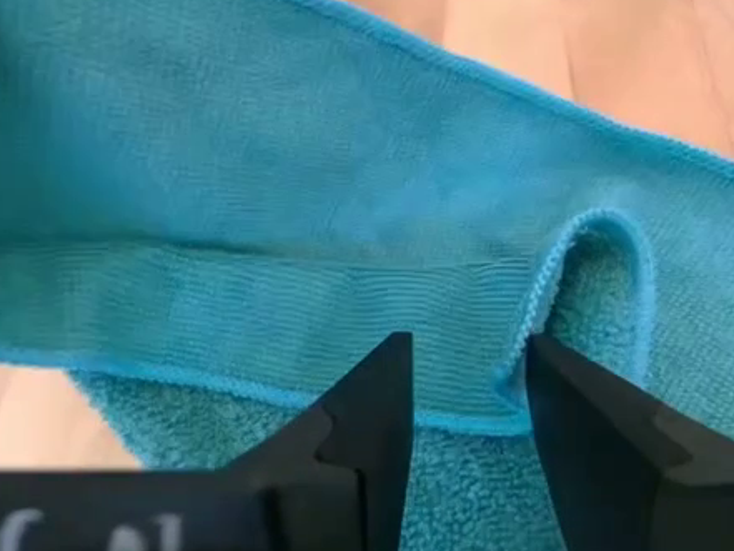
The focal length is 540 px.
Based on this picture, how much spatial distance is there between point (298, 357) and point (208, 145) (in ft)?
0.214

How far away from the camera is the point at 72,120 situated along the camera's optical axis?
151 millimetres

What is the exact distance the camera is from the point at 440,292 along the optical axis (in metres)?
0.153

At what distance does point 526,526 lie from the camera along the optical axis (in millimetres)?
123

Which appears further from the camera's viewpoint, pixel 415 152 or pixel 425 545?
pixel 415 152

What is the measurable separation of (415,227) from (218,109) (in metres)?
0.065

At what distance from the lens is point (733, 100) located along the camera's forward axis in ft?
0.528

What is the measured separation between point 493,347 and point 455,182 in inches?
2.16

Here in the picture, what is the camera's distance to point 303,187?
16.7 centimetres

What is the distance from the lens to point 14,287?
0.161 metres

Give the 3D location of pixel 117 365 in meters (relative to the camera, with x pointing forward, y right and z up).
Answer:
(0.155, -0.067, -0.025)

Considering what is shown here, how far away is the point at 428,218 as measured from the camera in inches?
6.54

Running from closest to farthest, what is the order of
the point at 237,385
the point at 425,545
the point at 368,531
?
1. the point at 368,531
2. the point at 425,545
3. the point at 237,385

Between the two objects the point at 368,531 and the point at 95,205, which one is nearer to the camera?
the point at 368,531

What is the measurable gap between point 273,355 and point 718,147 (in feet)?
0.486

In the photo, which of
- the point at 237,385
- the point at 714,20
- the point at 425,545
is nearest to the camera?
the point at 425,545

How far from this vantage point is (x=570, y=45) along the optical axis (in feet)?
0.633

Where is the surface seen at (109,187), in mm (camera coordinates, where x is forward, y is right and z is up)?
(161, -72, 25)

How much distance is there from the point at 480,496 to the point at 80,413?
12.7 cm

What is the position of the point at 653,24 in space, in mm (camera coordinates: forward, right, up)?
(186, 105, 93)

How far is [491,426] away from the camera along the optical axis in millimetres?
133

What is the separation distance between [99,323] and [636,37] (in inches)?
7.90

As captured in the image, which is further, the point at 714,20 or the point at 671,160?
the point at 714,20
